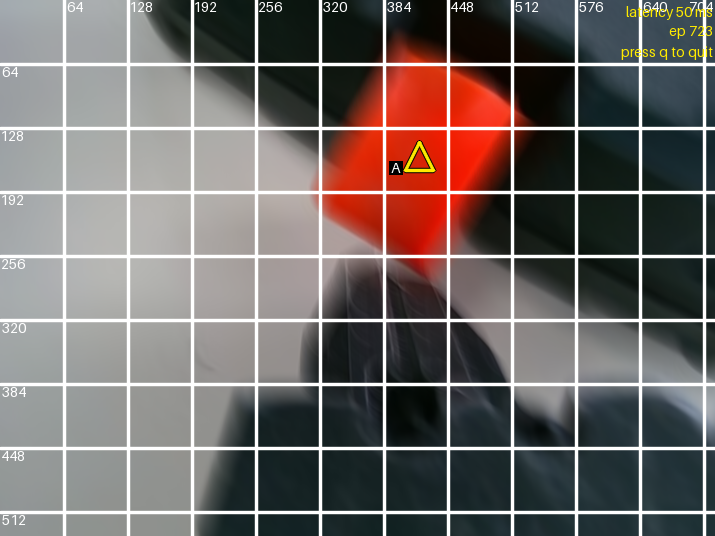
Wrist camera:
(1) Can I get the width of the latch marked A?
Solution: Approx. 1.0 inches
